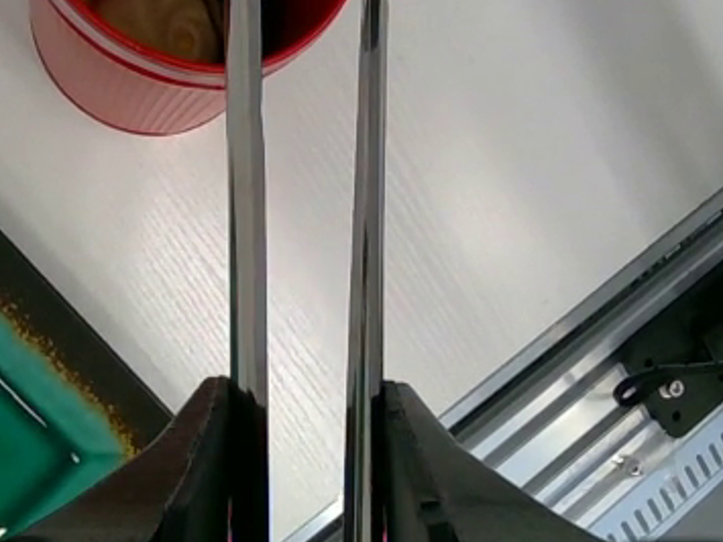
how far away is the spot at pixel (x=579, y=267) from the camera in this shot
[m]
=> 0.460 meters
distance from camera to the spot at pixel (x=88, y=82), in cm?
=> 31.2 centimeters
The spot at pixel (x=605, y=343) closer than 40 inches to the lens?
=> Yep
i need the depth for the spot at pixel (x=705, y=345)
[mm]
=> 483 millimeters
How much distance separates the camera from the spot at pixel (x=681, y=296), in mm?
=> 481 millimeters
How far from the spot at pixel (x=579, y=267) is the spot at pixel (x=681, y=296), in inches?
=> 2.8 inches
